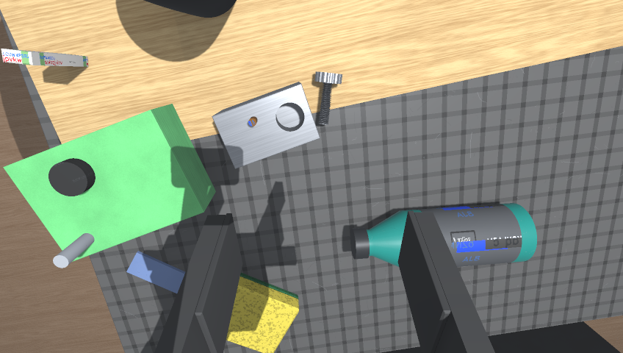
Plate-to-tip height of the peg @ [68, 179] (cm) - 1.1 centimetres
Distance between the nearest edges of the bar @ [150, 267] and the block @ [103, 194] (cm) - 3.1 centimetres
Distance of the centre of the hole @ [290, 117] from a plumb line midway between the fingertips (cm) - 1.1 centimetres
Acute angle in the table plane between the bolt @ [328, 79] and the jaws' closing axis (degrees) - 83 degrees
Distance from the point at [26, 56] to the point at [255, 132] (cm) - 15.8 centimetres
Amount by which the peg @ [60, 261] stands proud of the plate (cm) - 3.5 centimetres
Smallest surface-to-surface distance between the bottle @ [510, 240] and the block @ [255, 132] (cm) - 10.2 centimetres
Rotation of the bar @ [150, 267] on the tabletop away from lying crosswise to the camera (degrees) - 32 degrees
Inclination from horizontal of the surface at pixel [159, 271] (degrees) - 0 degrees
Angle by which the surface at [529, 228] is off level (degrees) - 34 degrees
